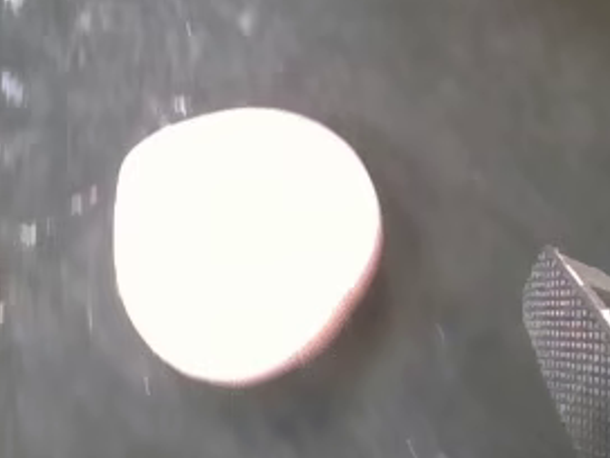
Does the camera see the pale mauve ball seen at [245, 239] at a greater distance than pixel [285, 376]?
Nope.

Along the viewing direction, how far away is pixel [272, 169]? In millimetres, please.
181 mm.

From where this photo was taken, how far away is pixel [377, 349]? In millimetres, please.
206 mm.

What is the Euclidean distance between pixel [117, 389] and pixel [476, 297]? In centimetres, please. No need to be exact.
11 cm.

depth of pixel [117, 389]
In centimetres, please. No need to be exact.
21 cm.

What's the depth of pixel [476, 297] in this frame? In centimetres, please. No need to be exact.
21 cm.

